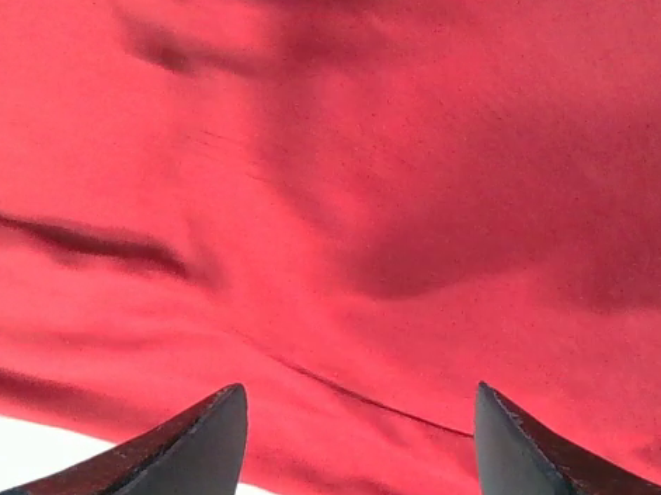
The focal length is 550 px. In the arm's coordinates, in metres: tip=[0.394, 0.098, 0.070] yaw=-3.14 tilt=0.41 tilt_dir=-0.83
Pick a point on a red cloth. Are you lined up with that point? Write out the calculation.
Red cloth: at (358, 206)
Spot straight below the gripper: (406, 303)
Error right in the image ~ -0.016 m
Error up in the image ~ 0.033 m
Image right, in the arm's axes = (cos(yaw), sin(yaw)) = (cos(-3.14), sin(-3.14)) = (-1.000, -0.002)
Image up, in the arm's axes = (-sin(yaw), cos(yaw)) = (0.002, -1.000)
Move = error right * image right + error up * image up = -0.016 * (-1.000, -0.002) + 0.033 * (0.002, -1.000) = (0.016, -0.033) m
New position = tip + move = (0.394, 0.098) + (0.016, -0.033) = (0.410, 0.065) m
Distance to move = sqrt(0.016**2 + (-0.033)**2) = 0.037 m
Lined up (within 0.02 m)? 0.037 >= 0.02, so no
